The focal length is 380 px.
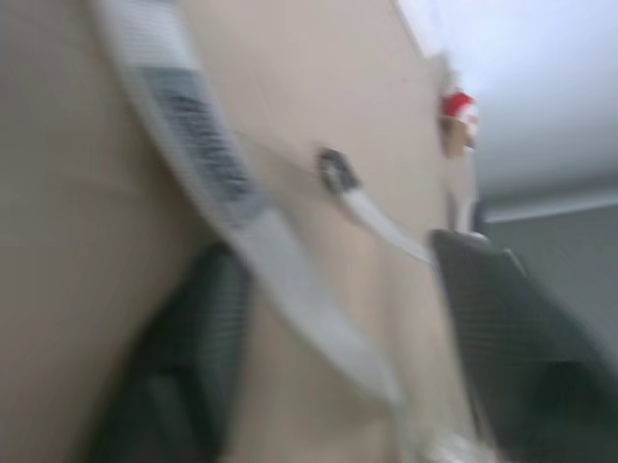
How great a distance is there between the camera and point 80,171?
0.071 meters

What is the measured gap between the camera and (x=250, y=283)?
8.4 centimetres

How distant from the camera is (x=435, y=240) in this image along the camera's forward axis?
105 millimetres

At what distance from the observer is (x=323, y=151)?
0.155m

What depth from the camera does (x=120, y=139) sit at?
7.7 cm

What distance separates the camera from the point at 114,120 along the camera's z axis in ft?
0.252

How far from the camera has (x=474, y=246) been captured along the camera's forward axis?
0.275ft

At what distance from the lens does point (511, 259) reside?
0.075 meters

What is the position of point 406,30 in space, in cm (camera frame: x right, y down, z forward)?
(9.7, -20.4, 38.7)

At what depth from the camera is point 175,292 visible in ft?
0.249
